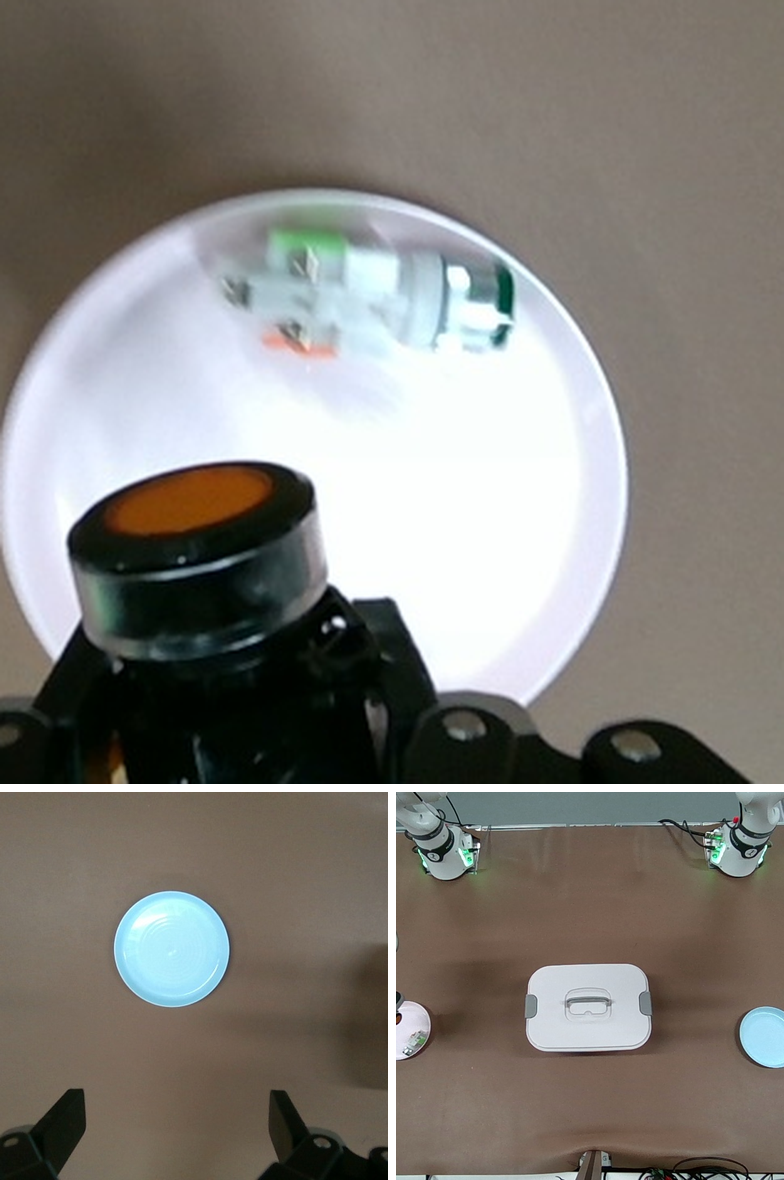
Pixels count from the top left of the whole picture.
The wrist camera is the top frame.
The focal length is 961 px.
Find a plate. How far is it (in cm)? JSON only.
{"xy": [528, 502], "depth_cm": 29.7}
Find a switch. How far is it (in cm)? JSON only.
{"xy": [196, 555], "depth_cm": 12.2}
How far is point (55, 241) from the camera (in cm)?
28.2
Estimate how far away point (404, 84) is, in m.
0.277
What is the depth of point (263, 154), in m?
0.279
